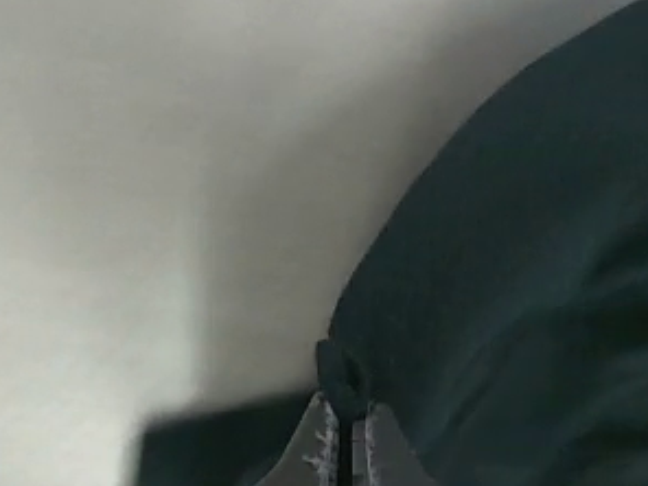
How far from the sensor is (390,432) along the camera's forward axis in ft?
0.422

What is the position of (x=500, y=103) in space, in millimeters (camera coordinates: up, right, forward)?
(44, 57, 278)

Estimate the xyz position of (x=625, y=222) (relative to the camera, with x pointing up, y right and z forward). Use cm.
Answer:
(0.7, 10.1, 28.5)

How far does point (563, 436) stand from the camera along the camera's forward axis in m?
0.298

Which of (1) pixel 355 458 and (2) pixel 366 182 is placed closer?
(1) pixel 355 458

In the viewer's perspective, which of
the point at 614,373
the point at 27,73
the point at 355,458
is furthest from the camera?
the point at 614,373

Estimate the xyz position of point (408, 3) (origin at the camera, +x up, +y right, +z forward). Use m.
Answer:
(0.074, 0.027, 0.273)

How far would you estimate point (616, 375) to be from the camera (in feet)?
0.966

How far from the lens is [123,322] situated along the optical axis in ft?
0.918

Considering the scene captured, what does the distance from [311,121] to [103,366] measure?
0.341 feet

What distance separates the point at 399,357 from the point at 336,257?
39 mm

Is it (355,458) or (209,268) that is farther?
(209,268)

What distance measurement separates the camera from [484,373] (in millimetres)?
293

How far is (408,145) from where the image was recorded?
0.922 ft

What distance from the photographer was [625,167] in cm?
28.3

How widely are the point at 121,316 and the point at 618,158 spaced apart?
17.0 cm

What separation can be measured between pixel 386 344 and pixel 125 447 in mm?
94

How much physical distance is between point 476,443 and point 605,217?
0.090 meters

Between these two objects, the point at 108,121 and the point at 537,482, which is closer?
the point at 108,121

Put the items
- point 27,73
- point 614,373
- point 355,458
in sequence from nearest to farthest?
point 355,458 → point 27,73 → point 614,373

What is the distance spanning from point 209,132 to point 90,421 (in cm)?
10.2

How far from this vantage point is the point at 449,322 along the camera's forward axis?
28.3 cm

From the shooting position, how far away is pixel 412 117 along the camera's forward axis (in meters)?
0.279
